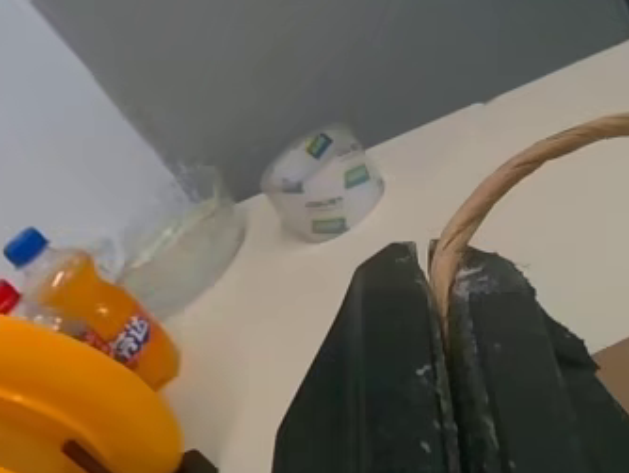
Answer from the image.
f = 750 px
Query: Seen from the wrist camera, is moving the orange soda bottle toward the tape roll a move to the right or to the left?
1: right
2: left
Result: 1: right
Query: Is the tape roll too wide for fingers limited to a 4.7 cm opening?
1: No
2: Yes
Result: 2: Yes
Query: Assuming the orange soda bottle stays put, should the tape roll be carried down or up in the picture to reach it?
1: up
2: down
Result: 2: down
